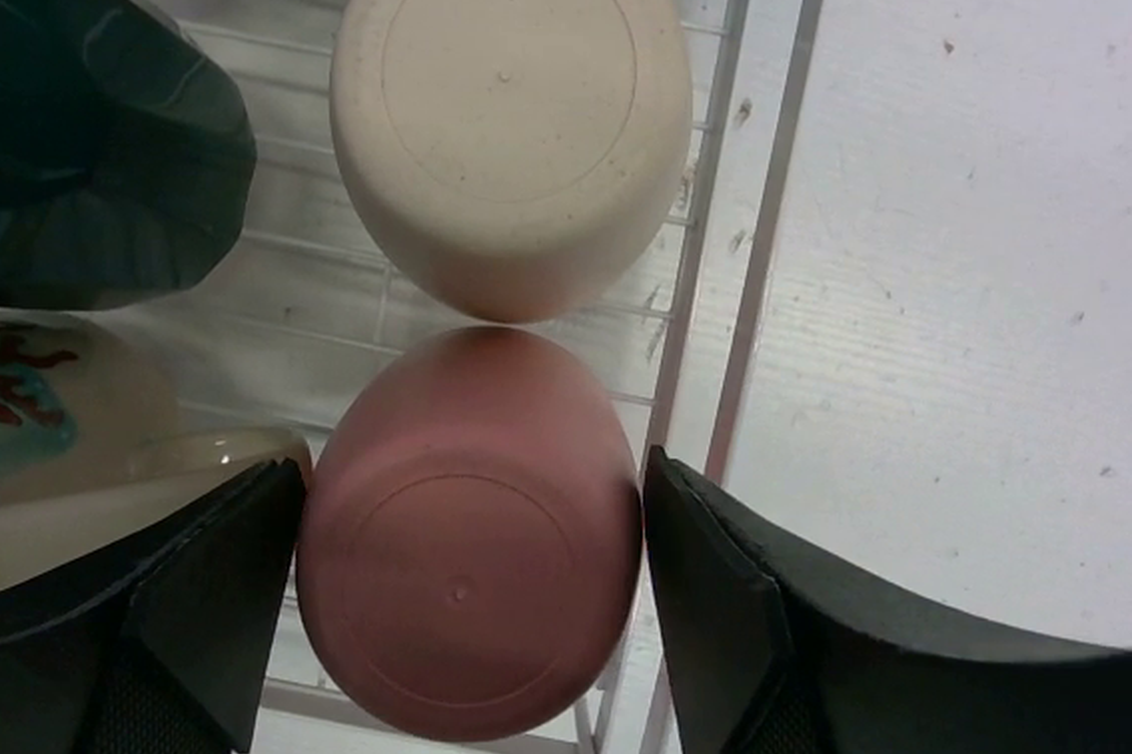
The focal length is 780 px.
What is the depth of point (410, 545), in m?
0.12
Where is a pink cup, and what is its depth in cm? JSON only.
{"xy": [468, 547], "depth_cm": 11.5}
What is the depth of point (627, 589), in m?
0.12
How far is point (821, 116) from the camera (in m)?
0.26
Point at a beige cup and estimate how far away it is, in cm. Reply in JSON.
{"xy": [20, 441], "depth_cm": 15.6}
